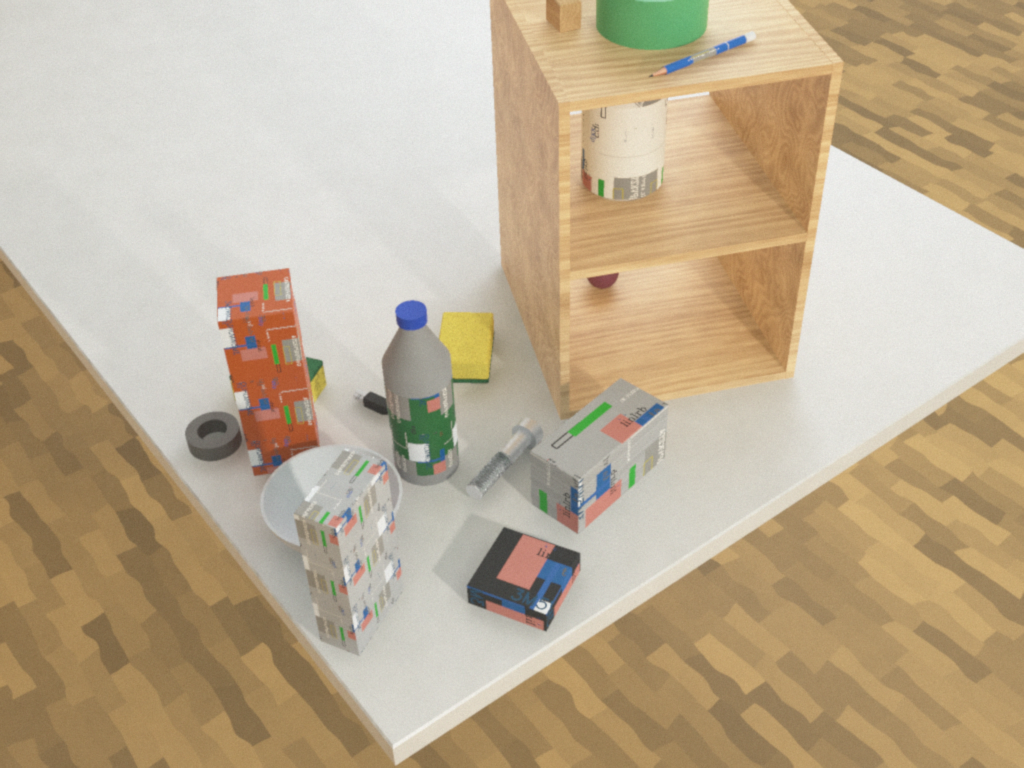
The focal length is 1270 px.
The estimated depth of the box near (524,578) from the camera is one hundred eighteen centimetres.
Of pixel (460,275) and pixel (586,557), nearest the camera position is pixel (586,557).
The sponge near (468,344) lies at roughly one hundred forty-three centimetres from the camera.
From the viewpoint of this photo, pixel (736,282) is one hundred fifty-two centimetres away.
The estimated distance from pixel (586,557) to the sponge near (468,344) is thirty-one centimetres.
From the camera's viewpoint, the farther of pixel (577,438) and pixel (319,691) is pixel (319,691).
